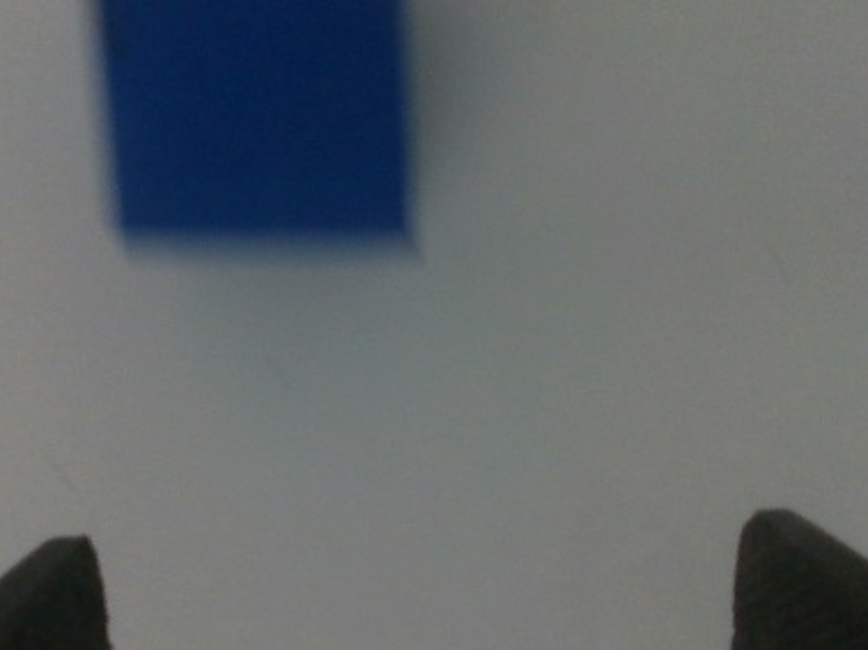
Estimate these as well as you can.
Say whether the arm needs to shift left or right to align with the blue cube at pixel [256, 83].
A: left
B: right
A
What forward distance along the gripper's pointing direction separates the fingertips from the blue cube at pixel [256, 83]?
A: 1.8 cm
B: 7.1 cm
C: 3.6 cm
B
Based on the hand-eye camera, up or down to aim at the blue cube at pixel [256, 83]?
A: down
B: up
B
